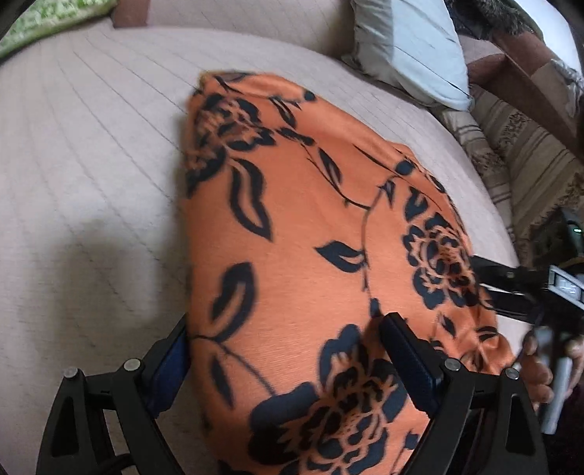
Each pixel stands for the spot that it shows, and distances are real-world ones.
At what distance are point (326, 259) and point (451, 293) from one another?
0.109 meters

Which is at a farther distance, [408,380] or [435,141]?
[435,141]

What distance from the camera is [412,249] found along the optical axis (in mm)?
135

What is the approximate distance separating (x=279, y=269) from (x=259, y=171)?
4.3cm

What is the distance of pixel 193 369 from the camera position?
82mm

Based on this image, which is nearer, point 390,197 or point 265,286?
point 265,286

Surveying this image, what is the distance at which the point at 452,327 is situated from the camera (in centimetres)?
13.0

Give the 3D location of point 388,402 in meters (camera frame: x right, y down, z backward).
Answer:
(0.048, 0.080, -0.090)

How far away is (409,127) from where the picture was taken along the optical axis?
356mm

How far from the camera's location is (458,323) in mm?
131

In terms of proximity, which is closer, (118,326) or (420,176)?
(118,326)

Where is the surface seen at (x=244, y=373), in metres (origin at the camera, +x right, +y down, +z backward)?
(-0.017, 0.048, -0.074)

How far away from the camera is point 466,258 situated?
138mm

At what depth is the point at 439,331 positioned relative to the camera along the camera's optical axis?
12.4 cm

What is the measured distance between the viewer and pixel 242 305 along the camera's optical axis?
82 mm

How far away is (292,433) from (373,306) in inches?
2.67

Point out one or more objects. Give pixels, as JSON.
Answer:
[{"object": "pale pink quilted sofa seat", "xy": [76, 156]}, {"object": "striped patterned cover", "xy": [525, 152]}, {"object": "pale blue-grey pillow", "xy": [416, 39]}]

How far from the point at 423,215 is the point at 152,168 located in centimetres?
19.1
